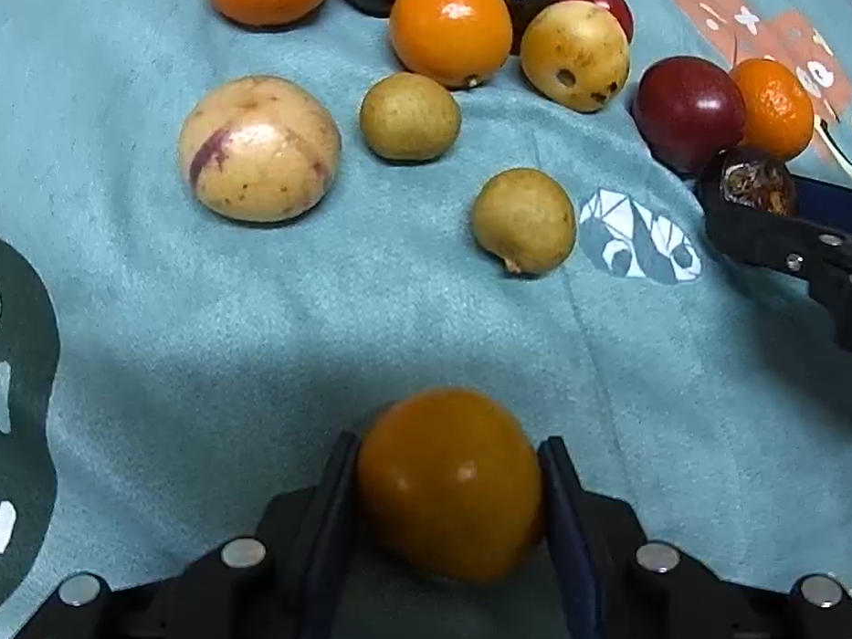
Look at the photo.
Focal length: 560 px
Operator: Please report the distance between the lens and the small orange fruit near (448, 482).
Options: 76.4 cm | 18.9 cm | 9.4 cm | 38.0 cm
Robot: 9.4 cm
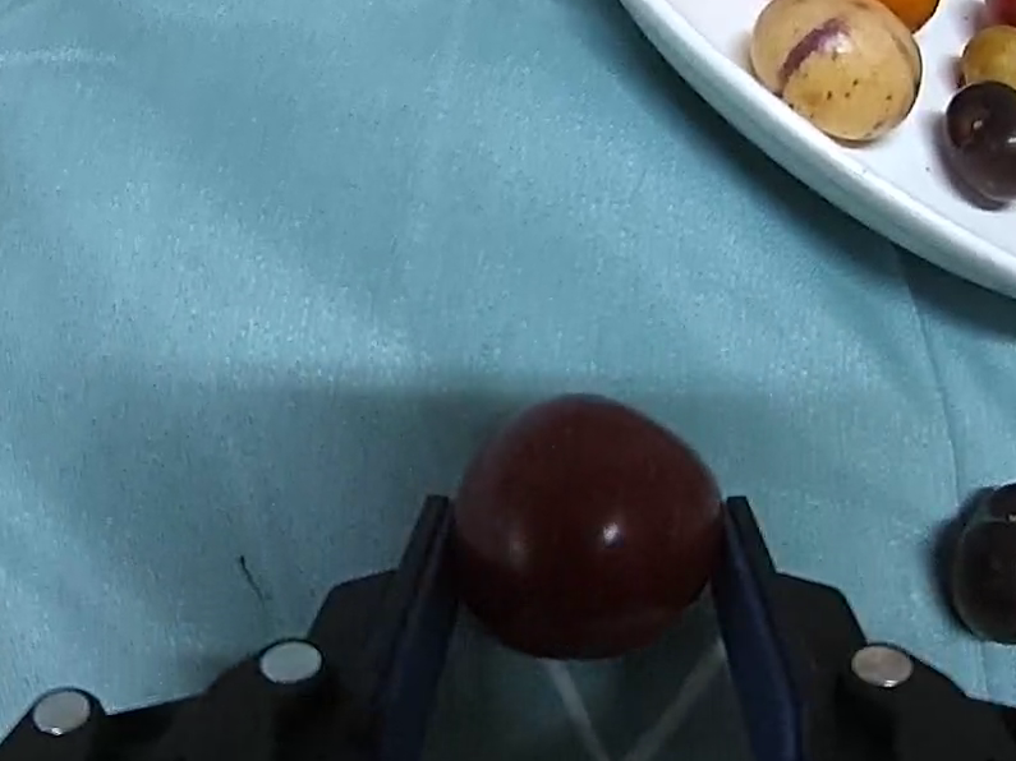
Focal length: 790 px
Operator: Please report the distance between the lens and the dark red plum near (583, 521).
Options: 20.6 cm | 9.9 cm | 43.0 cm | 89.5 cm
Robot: 9.9 cm
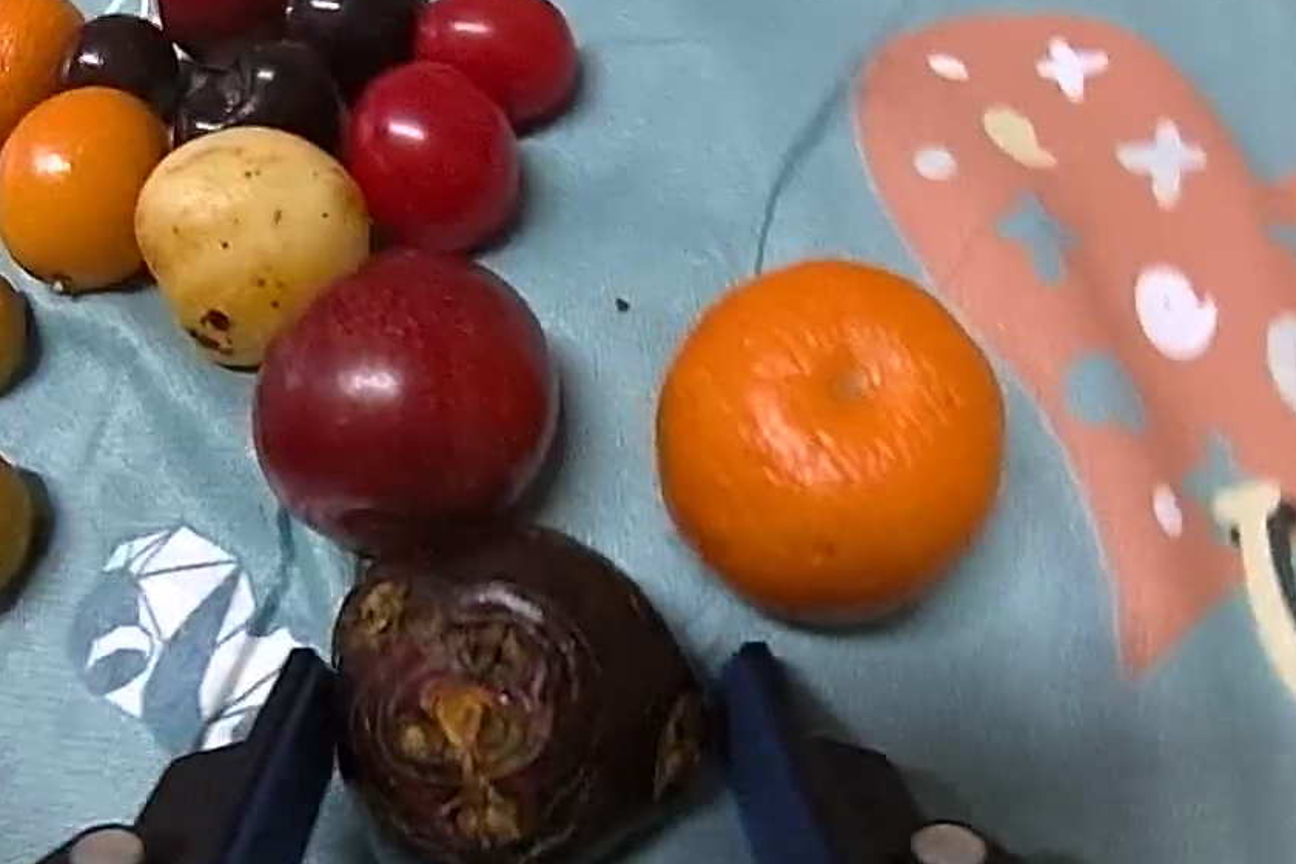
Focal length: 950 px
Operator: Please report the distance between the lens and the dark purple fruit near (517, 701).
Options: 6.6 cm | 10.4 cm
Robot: 10.4 cm
